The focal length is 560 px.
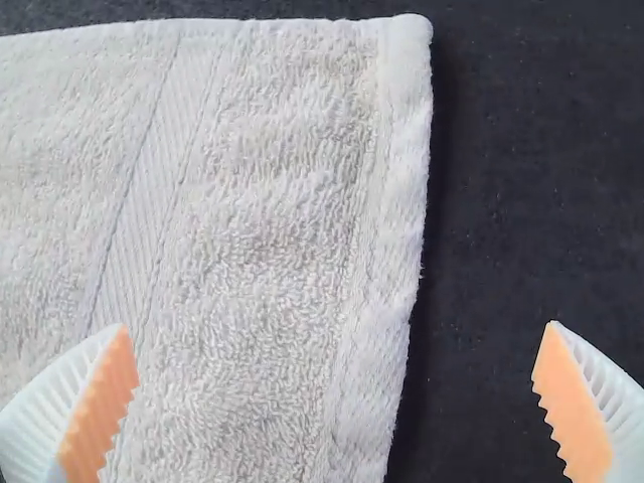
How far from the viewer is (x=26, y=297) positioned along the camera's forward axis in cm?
15.1

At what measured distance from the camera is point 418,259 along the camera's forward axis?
0.142 meters

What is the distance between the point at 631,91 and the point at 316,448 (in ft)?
0.486

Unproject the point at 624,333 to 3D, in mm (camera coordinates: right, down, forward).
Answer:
(80, 22, 129)

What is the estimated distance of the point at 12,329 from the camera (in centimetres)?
14.8

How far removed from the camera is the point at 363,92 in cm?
15.9

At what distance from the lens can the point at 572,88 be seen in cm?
15.4

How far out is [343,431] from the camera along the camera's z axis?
13.2 cm

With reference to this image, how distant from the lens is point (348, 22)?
6.58 inches

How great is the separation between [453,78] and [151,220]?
0.100m

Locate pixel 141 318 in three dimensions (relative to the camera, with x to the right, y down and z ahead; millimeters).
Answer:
(-52, 18, 146)

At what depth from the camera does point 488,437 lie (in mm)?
126

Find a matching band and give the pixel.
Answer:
[146,201]

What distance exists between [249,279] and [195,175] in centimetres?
3.6

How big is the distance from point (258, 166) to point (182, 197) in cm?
2.4
